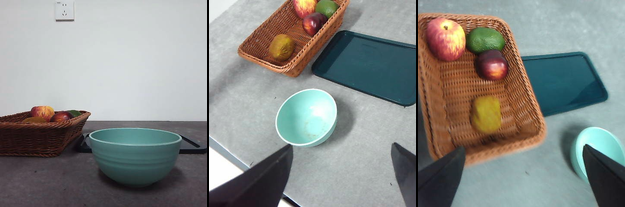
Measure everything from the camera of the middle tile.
> Left/right offset of the dark teal flat tray near (375, 64) with respect to the end effector?
0.078 m to the right.
> How far must you still advance to be level with the dark teal flat tray near (375, 64)?
~0.354 m.
